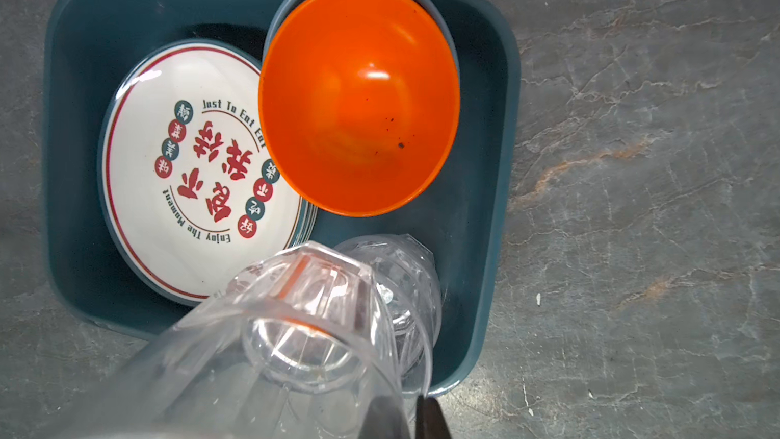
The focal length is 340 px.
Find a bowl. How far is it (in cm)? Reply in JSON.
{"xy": [360, 101], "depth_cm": 21.5}
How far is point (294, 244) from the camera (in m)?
0.259
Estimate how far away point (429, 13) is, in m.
0.181
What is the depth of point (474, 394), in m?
0.293
